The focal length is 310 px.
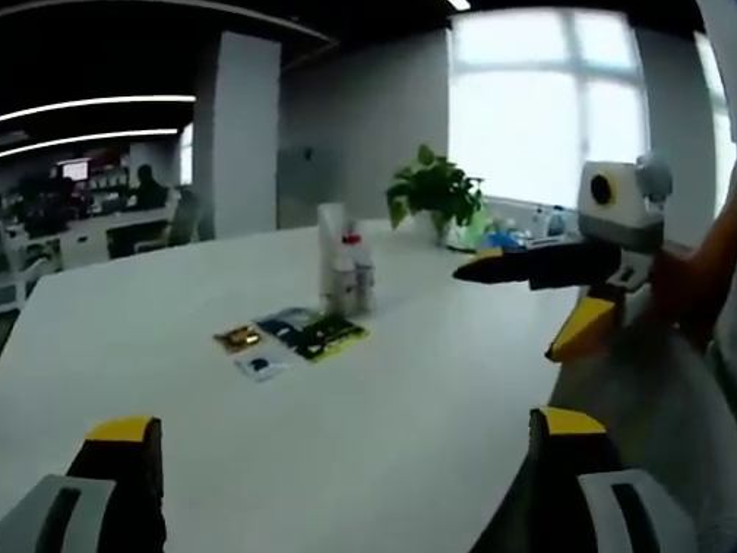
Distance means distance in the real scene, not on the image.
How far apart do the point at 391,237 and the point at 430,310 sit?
732mm

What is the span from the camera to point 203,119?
245.2cm

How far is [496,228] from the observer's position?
4.019 ft

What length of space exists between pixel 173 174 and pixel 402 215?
197.00 inches

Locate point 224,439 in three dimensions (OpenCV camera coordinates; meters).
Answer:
(-0.133, 0.155, 0.240)

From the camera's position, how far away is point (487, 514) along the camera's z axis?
17.6 cm

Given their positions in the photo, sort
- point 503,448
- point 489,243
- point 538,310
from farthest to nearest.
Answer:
point 489,243, point 538,310, point 503,448

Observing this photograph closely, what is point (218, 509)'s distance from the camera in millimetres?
166

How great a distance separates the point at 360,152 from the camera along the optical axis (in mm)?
3008

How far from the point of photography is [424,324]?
507mm

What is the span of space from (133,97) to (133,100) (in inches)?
2.23

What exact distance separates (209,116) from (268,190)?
3.276 ft

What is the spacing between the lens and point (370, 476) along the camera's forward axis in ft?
0.726

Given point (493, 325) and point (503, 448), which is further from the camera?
point (493, 325)

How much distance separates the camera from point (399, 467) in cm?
23.0

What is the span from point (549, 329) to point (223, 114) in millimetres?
2999

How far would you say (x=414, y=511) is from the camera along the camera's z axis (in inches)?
7.33

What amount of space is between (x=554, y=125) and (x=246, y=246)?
2.312 metres

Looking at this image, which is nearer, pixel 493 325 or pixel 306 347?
pixel 306 347

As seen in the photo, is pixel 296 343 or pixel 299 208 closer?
pixel 296 343

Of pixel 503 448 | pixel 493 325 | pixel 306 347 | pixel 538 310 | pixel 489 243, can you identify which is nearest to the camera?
pixel 503 448

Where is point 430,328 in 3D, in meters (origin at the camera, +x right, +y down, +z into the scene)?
(0.102, 0.084, 0.494)

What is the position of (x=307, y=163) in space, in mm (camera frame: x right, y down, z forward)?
(-709, -1352, 3475)
